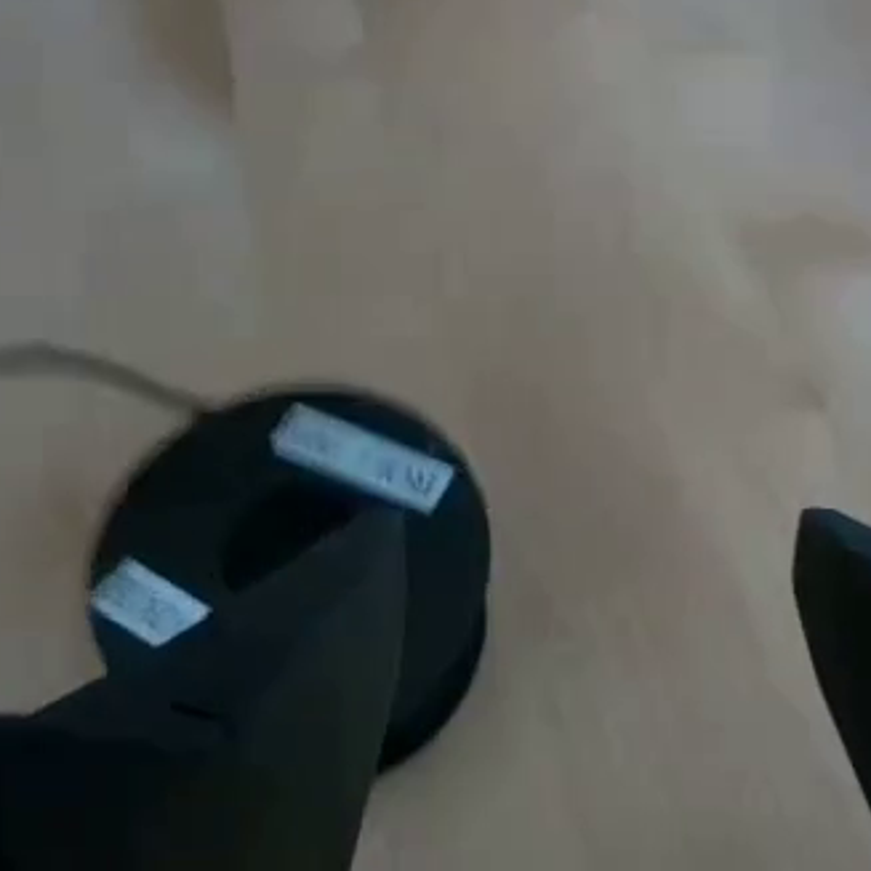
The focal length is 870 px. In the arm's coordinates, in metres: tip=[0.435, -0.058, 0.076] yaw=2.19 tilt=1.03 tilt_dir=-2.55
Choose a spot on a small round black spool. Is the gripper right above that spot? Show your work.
Small round black spool: pixel (225, 510)
Where the gripper would land: (553, 729)
Gap right in the image ≈ -0.060 m
Gap up in the image ≈ 0.026 m
Image right, in the arm's axes = (cos(yaw), sin(yaw)) = (cos(2.19), sin(2.19)) = (-0.580, 0.814)
Image up, in the arm's axes = (-sin(yaw), cos(yaw)) = (-0.814, -0.580)
Move = gap right × image right + gap up × image up = -0.060 × (-0.580, 0.814) + 0.026 × (-0.814, -0.580) = (0.014, -0.064) m
Goal = tip + move = (0.435, -0.058) + (0.014, -0.064) = (0.449, -0.122) m
Length of the move = √(0.014² + (-0.064)²) = 0.066 m
Lined up (within 0.02 m)? 0.066 ≥ 0.02, so no
